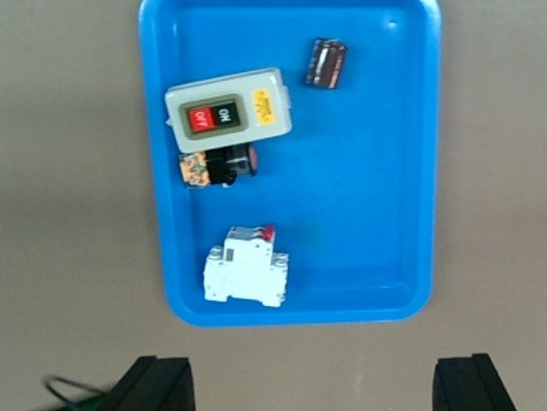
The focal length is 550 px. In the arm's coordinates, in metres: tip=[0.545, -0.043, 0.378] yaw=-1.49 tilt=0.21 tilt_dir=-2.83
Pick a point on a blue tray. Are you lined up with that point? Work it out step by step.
Blue tray: pixel (346, 184)
Where the gripper would land: (317, 129)
Offset right in the image ≈ 0.026 m
Offset up in the image ≈ -0.057 m
Image right, in the arm's axes = (cos(yaw), sin(yaw)) = (cos(-1.49), sin(-1.49)) = (0.081, -0.997)
Image up, in the arm's axes = (-sin(yaw), cos(yaw)) = (0.997, 0.081)
Move = offset right × image right + offset up × image up = 0.026 × (0.081, -0.997) + (-0.057) × (0.997, 0.081) = (-0.055, -0.031) m
Goal = tip + move = (0.545, -0.043) + (-0.055, -0.031) = (0.490, -0.074) m
Length of the move = √((-0.055)² + (-0.031)²) = 0.063 m
Lined up (within 0.02 m)? 0.063 ≥ 0.02, so no
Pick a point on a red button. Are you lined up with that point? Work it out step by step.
Red button: pixel (200, 115)
Where the gripper would land: (317, 129)
Offset right in the image ≈ -0.099 m
Offset up in the image ≈ 0.027 m
Image right, in the arm's axes = (cos(yaw), sin(yaw)) = (cos(-1.49), sin(-1.49)) = (0.081, -0.997)
Image up, in the arm's axes = (-sin(yaw), cos(yaw)) = (0.997, 0.081)
Move = offset right × image right + offset up × image up = -0.099 × (0.081, -0.997) + 0.027 × (0.997, 0.081) = (0.019, 0.101) m
Goal = tip + move = (0.545, -0.043) + (0.019, 0.101) = (0.564, 0.058) m
Length of the move = √(0.019² + 0.101²) = 0.103 m
Lined up (within 0.02 m)? 0.103 ≥ 0.02, so no
